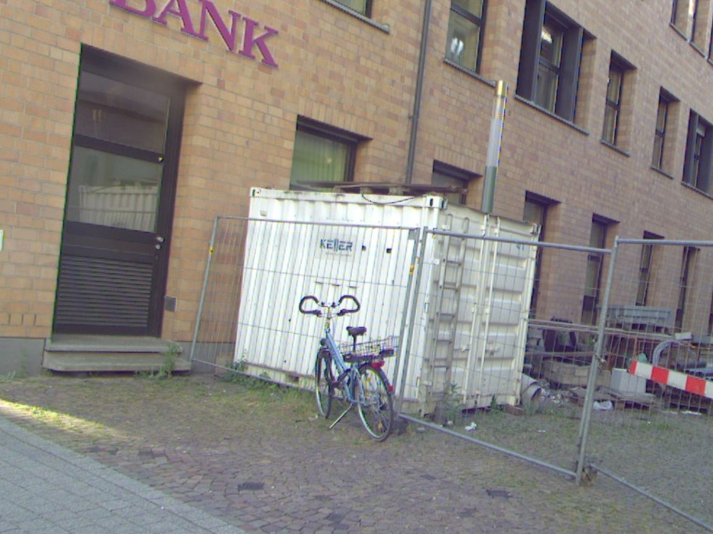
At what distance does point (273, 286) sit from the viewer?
9852 mm

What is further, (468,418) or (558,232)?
(558,232)

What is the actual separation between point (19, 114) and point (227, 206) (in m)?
2.62

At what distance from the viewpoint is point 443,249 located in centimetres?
837

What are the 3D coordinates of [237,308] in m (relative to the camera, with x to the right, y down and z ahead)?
(-1.53, 0.54, 10.65)

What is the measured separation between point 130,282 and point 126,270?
0.47 feet

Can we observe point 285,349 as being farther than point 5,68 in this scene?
Yes

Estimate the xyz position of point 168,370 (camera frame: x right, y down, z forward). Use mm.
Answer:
(-2181, 1208, 9634)

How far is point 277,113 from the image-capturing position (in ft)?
36.0

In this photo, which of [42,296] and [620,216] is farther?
[620,216]

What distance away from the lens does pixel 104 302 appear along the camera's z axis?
995 cm

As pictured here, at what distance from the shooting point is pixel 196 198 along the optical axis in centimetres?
1025

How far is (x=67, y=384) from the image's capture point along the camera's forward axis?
29.0 feet

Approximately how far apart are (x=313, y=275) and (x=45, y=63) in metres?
3.49

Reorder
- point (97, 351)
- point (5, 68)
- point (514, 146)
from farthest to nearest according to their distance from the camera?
point (514, 146) > point (97, 351) > point (5, 68)

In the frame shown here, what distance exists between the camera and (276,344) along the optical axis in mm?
9720

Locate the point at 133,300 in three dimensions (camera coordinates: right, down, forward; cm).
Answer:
(-269, 42, 1014)

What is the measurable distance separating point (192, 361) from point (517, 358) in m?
4.09

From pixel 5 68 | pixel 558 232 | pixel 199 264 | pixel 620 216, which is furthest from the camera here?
pixel 620 216

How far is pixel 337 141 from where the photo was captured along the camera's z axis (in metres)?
12.3

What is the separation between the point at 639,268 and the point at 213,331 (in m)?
13.1

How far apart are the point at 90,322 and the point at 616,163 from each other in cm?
1302

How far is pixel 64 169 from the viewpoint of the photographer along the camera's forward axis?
9.14 m
